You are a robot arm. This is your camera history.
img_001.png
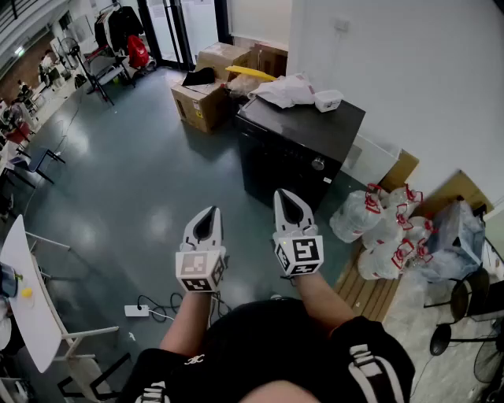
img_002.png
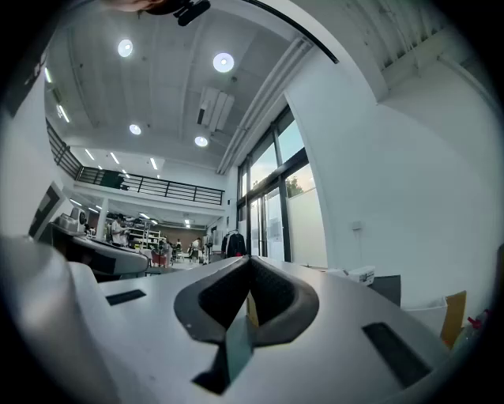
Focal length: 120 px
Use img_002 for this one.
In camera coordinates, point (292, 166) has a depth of 2.32 meters.
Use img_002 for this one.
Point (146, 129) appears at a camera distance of 4.20 meters.
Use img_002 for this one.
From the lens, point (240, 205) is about 4.71 meters away.
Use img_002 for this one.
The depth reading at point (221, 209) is 5.50 meters.
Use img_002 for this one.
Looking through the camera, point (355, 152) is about 1.03 meters away.
